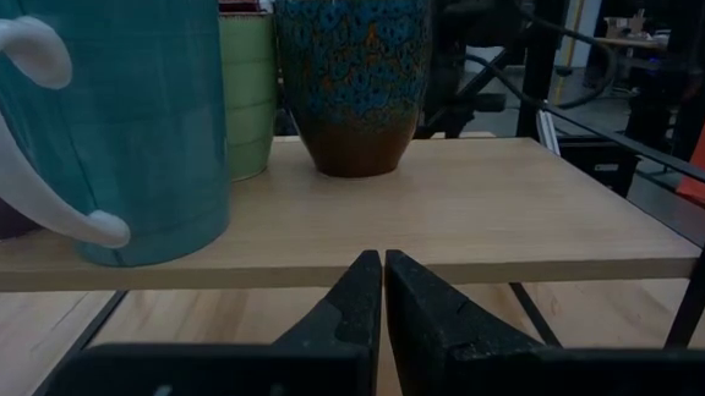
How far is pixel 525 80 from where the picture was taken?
68.0 centimetres

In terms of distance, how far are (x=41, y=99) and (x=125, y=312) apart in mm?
277

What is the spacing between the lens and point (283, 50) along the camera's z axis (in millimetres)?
248

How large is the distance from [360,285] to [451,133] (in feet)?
1.560

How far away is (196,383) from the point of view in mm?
33

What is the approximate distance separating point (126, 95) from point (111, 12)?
0.094ft

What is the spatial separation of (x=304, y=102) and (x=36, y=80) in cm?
14.2

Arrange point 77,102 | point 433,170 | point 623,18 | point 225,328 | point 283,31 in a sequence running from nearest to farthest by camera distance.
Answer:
point 77,102, point 283,31, point 433,170, point 225,328, point 623,18

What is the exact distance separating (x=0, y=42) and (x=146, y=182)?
0.220 feet

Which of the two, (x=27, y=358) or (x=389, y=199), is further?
(x=27, y=358)

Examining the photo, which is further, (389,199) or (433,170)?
(433,170)

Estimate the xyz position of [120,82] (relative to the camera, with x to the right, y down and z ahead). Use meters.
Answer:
(-0.086, -0.043, 0.146)

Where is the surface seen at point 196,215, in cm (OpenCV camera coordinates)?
(-7.4, 0.8, 18.8)

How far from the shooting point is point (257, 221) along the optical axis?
0.219 m

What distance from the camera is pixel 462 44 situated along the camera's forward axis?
470 millimetres

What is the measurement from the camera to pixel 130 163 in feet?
0.523

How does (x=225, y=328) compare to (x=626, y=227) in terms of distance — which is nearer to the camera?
(x=626, y=227)

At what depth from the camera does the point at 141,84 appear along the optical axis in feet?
0.494

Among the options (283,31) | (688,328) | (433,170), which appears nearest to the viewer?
(688,328)

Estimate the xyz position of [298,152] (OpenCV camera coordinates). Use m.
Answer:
(-0.045, -0.037, 0.325)

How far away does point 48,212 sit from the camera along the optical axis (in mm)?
133

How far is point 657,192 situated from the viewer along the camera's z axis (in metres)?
2.388

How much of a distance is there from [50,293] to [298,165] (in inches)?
11.64
